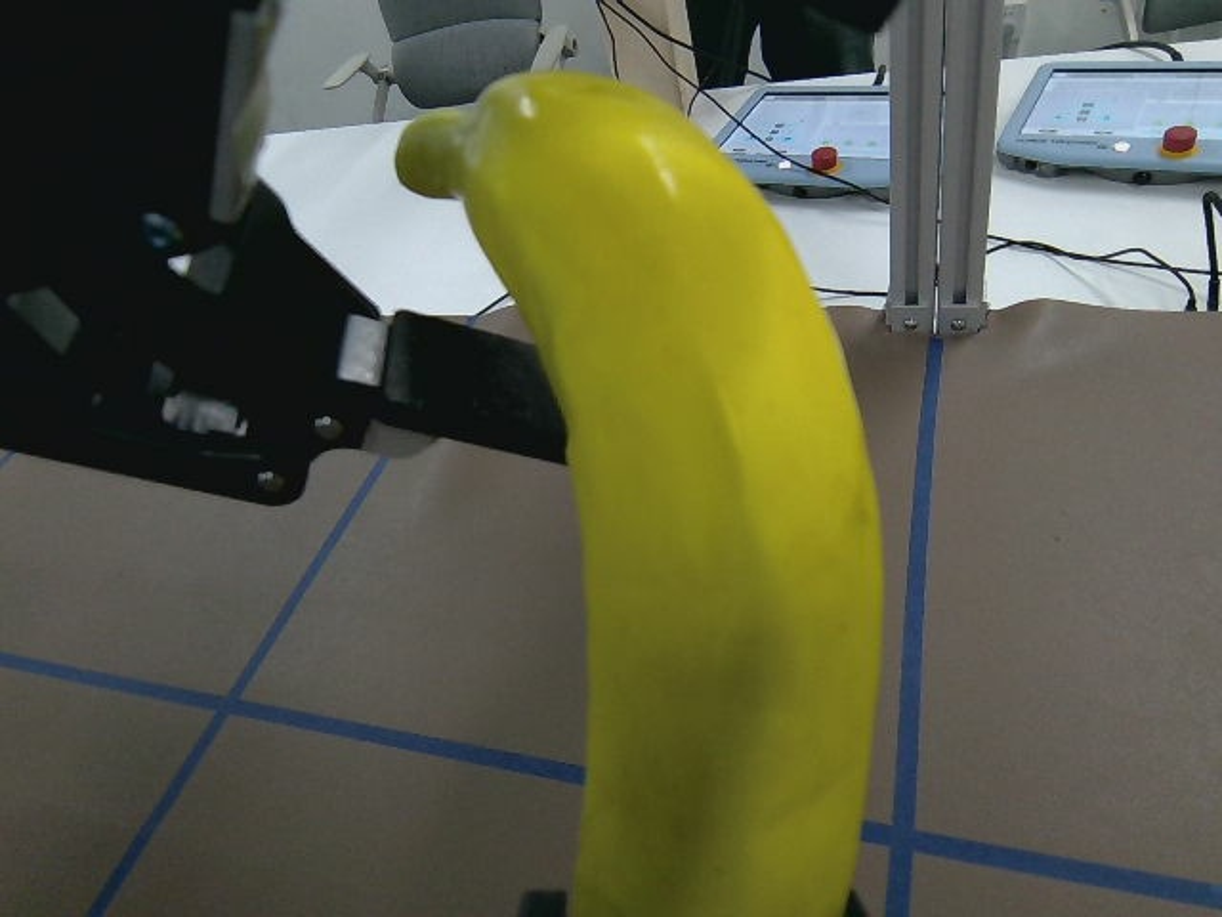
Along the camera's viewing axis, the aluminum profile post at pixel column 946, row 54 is 51.0 cm out.
